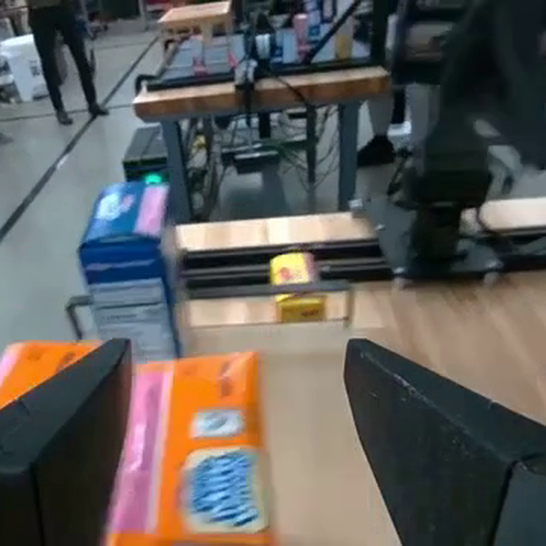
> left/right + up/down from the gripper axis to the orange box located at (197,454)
Left by 1.1 centimeters / down by 3.2 centimeters.
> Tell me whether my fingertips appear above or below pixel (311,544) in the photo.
Above.
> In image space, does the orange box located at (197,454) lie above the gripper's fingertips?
No.
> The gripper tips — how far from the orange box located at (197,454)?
Around 3.5 centimeters.
